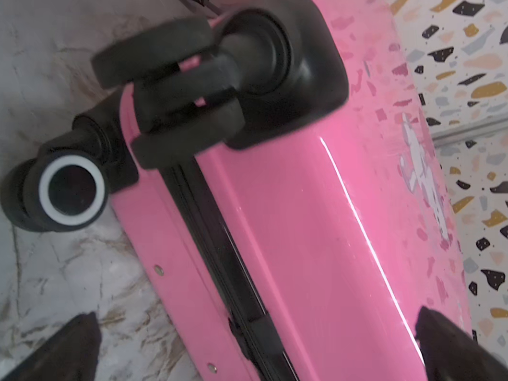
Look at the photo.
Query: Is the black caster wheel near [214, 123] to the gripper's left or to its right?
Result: left
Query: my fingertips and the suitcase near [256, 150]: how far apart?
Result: about 4.4 inches
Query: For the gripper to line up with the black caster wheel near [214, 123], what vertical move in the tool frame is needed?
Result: 1.3 inches up
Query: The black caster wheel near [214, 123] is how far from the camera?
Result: about 5.5 inches
